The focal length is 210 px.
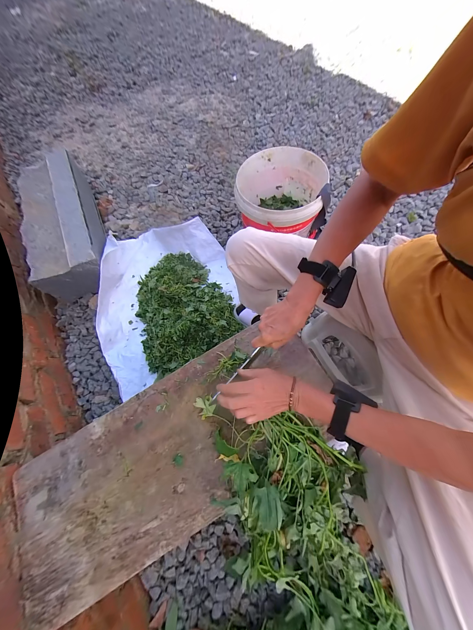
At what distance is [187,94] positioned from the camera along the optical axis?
1546 millimetres

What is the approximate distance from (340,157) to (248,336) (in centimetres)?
131.3

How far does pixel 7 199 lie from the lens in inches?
47.71

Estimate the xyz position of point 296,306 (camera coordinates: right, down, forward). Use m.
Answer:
(0.103, -0.014, 0.360)

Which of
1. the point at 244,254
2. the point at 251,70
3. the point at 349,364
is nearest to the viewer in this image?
the point at 244,254

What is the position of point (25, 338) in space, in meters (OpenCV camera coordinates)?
(-0.777, 0.087, 0.778)

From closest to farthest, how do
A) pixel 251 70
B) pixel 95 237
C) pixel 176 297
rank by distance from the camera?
pixel 176 297 → pixel 95 237 → pixel 251 70

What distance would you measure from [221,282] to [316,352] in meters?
0.488

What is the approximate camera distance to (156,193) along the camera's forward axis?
120.6 cm

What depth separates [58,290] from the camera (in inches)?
34.47

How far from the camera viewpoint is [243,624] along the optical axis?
22.27 inches

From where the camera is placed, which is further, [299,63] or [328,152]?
[299,63]

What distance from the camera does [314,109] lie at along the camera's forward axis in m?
1.395

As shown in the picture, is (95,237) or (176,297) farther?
(95,237)

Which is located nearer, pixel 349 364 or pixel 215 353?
pixel 215 353

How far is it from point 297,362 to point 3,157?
7.591 feet

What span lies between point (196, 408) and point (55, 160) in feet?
4.299

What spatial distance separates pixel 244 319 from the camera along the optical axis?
0.824m

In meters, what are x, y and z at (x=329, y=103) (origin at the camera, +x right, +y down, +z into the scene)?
(0.614, -1.404, 1.399)

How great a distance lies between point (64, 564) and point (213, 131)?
203.2 centimetres

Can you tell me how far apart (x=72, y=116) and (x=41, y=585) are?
8.168 ft

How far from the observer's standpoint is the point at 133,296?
95.2 centimetres

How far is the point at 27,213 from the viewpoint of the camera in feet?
2.957
